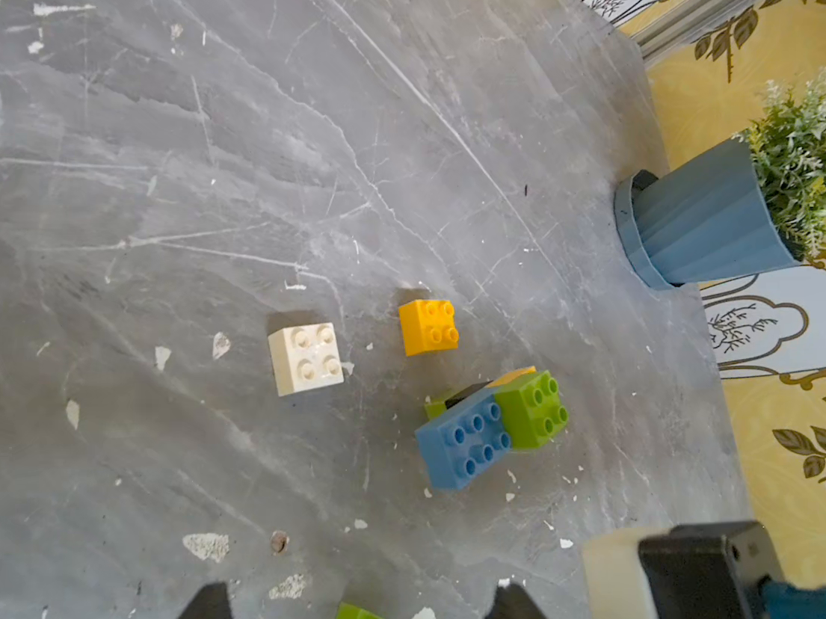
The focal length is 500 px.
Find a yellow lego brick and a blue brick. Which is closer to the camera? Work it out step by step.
Yellow lego brick: pixel (427, 318), depth: about 32.1 cm
Blue brick: pixel (462, 440), depth: about 25.6 cm
Depths: 25.6 < 32.1
Answer: blue brick
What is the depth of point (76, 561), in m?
0.201
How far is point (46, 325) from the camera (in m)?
0.213
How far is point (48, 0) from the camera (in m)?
0.242
